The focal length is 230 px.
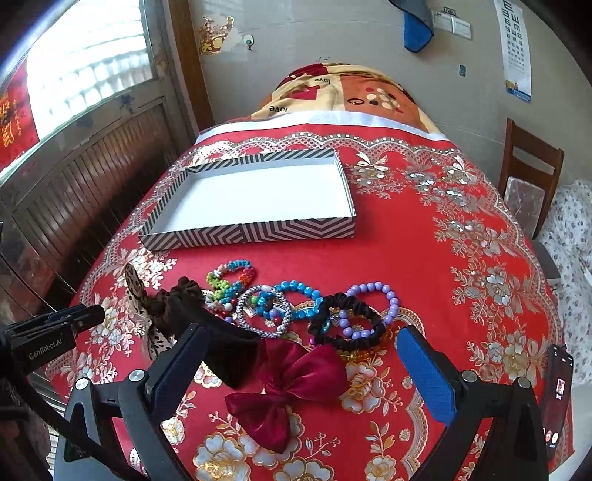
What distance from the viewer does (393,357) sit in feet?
0.637

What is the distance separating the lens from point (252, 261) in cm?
28.9

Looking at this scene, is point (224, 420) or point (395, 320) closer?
point (224, 420)

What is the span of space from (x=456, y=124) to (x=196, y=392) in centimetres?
110.8

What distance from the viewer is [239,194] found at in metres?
0.393

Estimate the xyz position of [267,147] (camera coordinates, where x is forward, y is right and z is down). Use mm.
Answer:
(481, -71, -267)

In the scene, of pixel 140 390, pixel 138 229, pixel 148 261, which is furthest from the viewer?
pixel 138 229

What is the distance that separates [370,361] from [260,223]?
201 millimetres

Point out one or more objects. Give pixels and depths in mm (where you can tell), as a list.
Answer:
- black scrunchie [348, 326]: 212 mm
- wooden chair [529, 177]
- empty striped box [259, 231]: 289 mm
- purple bead bracelet [381, 296]
- patterned blanket [352, 96]: 543 mm
- phone [558, 392]

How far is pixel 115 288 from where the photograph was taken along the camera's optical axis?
284mm

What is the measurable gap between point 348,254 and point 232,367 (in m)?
0.189

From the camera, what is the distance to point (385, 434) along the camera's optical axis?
0.483 ft

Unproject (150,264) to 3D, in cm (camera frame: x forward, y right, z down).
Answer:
(30.7, -23.3, 0.3)

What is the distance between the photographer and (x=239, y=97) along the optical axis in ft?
2.389

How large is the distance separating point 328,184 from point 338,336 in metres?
0.278

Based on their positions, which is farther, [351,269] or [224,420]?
[351,269]

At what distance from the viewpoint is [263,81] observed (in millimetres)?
666

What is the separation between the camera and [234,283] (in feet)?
0.834
